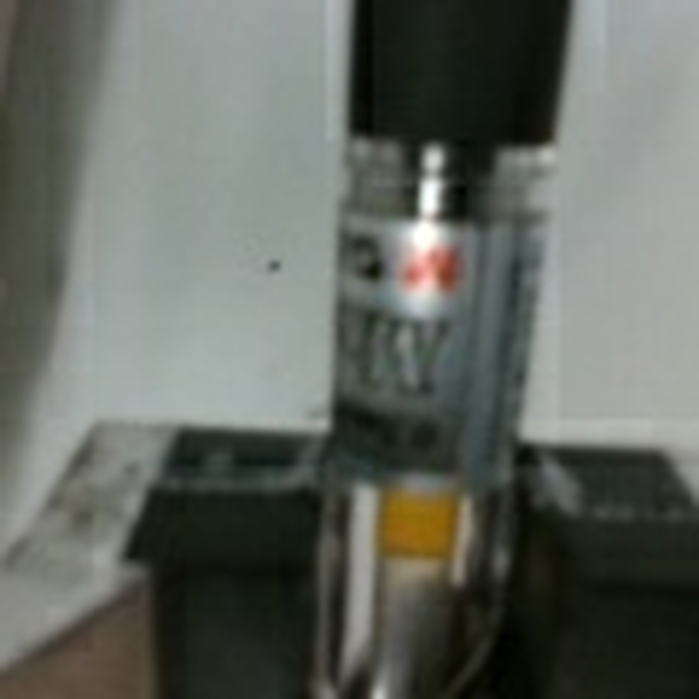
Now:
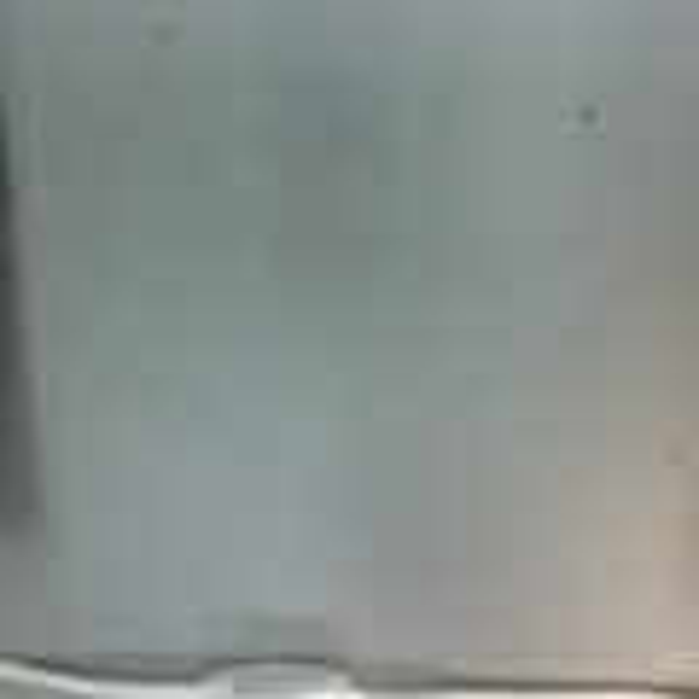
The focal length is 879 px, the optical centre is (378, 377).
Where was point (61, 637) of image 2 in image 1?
out of view
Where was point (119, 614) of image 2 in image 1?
out of view
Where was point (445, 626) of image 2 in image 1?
out of view
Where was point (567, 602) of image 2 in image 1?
out of view
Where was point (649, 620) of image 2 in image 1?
out of view
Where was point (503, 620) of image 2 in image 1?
out of view
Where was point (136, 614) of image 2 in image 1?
out of view
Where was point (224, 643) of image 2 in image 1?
out of view
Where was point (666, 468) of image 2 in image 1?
out of view
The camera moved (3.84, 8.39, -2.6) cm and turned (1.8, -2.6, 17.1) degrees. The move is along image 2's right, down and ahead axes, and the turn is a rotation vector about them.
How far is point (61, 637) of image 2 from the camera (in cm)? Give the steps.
Match in image 1: out of view, so can't triangulate
Depth ≈ 34.8 cm
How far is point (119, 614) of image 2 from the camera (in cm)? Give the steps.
Match in image 1: out of view, so can't triangulate
Depth ≈ 34.2 cm
